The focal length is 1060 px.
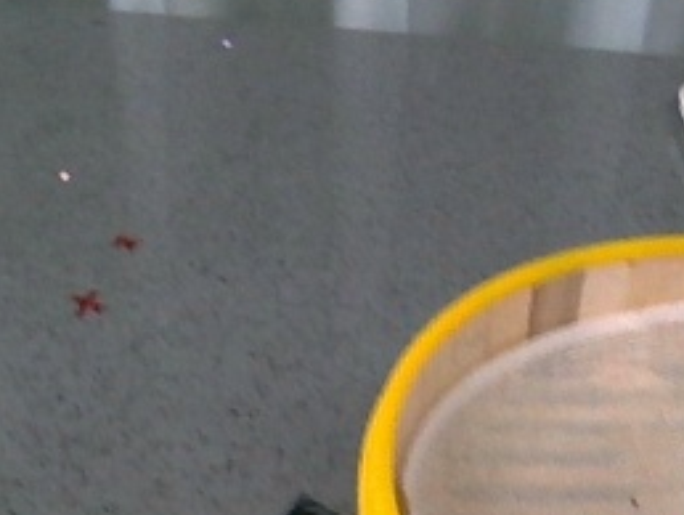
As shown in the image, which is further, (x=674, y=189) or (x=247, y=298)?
(x=674, y=189)

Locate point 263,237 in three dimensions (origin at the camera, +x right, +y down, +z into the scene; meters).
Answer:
(-0.032, -0.008, 0.456)

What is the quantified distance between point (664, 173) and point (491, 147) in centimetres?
8.8

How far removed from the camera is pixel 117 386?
1.183ft

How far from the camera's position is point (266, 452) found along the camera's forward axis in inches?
13.02

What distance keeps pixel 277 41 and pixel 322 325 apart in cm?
34.2

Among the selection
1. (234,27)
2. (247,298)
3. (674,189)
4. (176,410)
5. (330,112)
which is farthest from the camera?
(234,27)

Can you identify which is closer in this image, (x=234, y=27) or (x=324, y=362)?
(x=324, y=362)

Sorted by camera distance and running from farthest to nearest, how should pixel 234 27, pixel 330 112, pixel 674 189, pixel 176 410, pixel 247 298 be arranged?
1. pixel 234 27
2. pixel 330 112
3. pixel 674 189
4. pixel 247 298
5. pixel 176 410

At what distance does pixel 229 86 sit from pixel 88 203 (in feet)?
0.534

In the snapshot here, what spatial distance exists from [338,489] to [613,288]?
10.2cm

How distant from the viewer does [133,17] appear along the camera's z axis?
72.6cm

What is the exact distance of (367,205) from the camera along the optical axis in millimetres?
483

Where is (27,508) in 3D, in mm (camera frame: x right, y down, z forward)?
(-91, 73, 308)

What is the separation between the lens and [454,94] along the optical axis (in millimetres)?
622

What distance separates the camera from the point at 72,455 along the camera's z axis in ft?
1.081

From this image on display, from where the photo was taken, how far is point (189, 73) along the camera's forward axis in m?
0.640

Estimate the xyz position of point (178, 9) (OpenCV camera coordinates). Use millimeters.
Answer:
(-105, -160, 715)

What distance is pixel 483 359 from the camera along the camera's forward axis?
29.4cm

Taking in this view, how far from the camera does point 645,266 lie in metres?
0.313

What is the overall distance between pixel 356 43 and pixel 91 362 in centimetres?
37.6

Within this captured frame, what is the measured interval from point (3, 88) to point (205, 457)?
351mm
